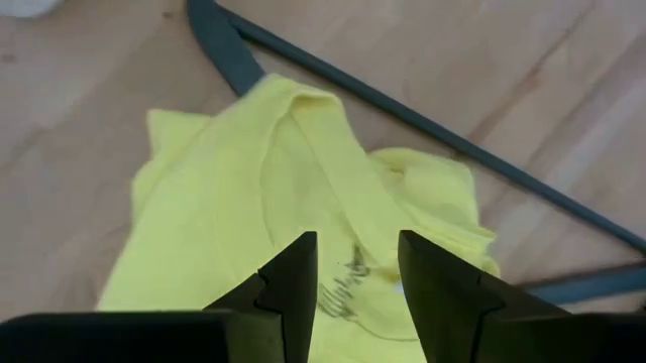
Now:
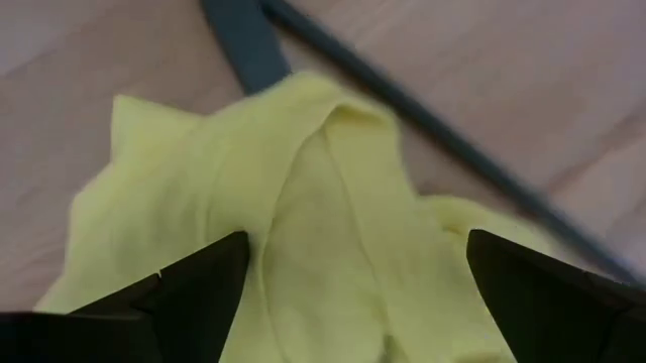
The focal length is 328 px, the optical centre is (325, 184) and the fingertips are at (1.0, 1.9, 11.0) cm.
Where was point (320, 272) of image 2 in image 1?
[300, 208]
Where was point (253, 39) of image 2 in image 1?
[235, 55]
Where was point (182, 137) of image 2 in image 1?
[196, 133]
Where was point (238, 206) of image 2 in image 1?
[238, 175]
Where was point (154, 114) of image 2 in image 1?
[176, 119]
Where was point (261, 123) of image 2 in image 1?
[249, 114]
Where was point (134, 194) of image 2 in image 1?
[171, 176]
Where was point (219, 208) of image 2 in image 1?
[229, 176]
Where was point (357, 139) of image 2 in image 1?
[315, 116]
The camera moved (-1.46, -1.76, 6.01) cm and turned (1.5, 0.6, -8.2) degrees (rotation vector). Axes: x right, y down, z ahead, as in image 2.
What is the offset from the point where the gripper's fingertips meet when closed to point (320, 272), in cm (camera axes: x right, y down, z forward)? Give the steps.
In image 1: (300, 208)
Lens distortion: small
Corrected for the turn = (300, 208) rotated by (-1.5, -0.6, 8.2) degrees = (293, 213)
Disparity in y = 213 − 272 = -59 px
Pixels from centre = 213 − 184 = 29 px
Depth = (focal length × move down − pixels from centre × move ahead) ÷ disparity = (328 × (-1.76) − 29 × 6.01) ÷ (-59) = (-577.28 − 174.29) ÷ (-59) = -751.57 ÷ (-59) = 12.7 cm
Right of the camera = (x − centre x) × depth ÷ focal length = (320 − 325) × 12.7 ÷ 328 = -0.2 cm
Down from the camera = (y − centre y) × depth ÷ focal length = (272 − 184) × 12.7 ÷ 328 = 3.4 cm
From the fingertips = (right, down, depth) − fingertips = (-0.2, 3.4, 12.7) − (1.0, 1.9, 11.0) = (-1.2, 1.5, 1.7) cm
Is that point where the fingertips would close? no
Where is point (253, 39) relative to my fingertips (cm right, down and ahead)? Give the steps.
In image 1: (235, 55)
Lens distortion: small
Corrected for the turn = (235, 55) rotated by (-1.5, -0.6, 8.2) degrees = (251, 53)
Disparity in y = 53 − 39 = 14 px
Pixels from centre = 53 − 184 = -131 px
Depth = (focal length × move down − pixels from centre × move ahead) ÷ disparity = (328 × (-1.76) − (-131) × 6.01) ÷ 14 = (-577.28 − (-787.31)) ÷ 14 = 210.03 ÷ 14 = 15.0 cm
Right of the camera = (x − centre x) × depth ÷ focal length = (253 − 325) × 15.0 ÷ 328 = -3.3 cm
Down from the camera = (y − centre y) × depth ÷ focal length = (39 − 184) × 15.0 ÷ 328 = -6.6 cm
From the fingertips = (right, down, depth) − fingertips = (-3.3, -6.6, 15.0) − (1.0, 1.9, 11.0) = (-4.3, -8.5, 4.0) cm
Is that point where the fingertips would close? no
